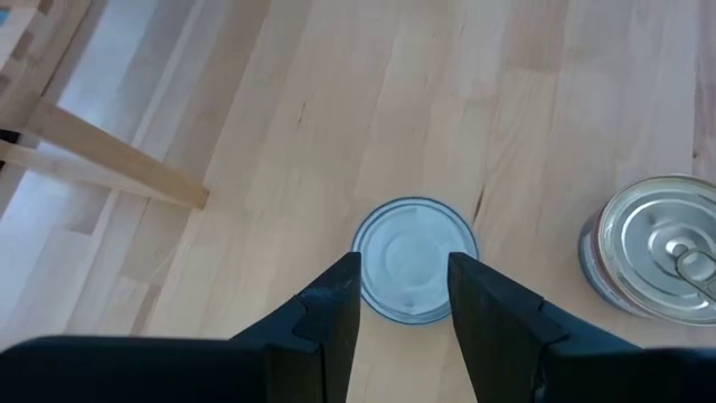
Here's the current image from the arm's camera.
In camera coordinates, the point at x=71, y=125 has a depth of 20.1 centimeters.
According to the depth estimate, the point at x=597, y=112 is 27.4 centimeters from the camera.
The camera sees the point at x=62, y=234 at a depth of 33.4 centimeters.
